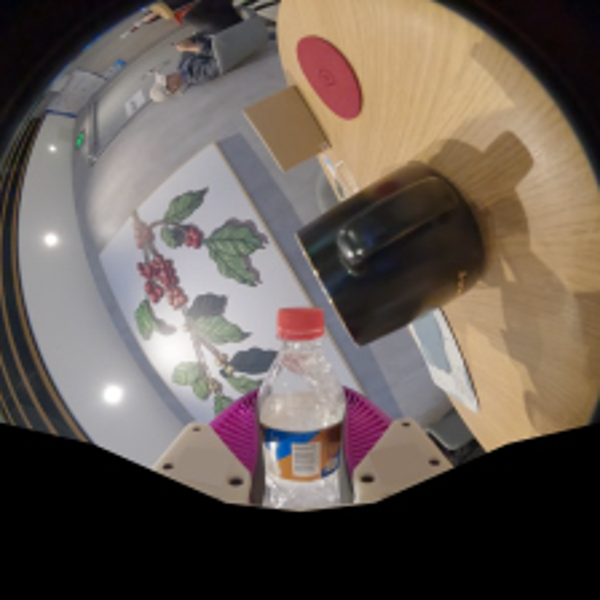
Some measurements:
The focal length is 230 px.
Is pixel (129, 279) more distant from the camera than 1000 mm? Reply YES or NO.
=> YES
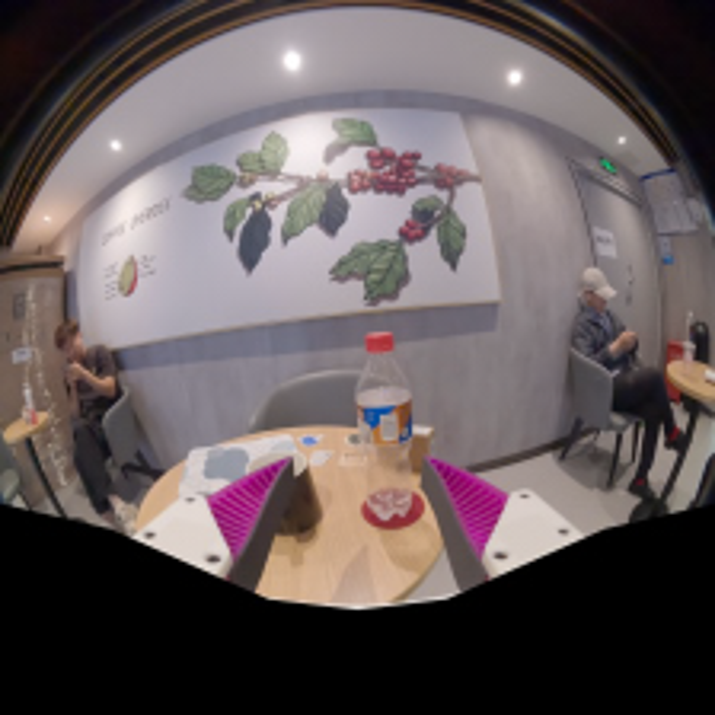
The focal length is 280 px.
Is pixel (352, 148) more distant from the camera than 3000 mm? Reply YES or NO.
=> NO
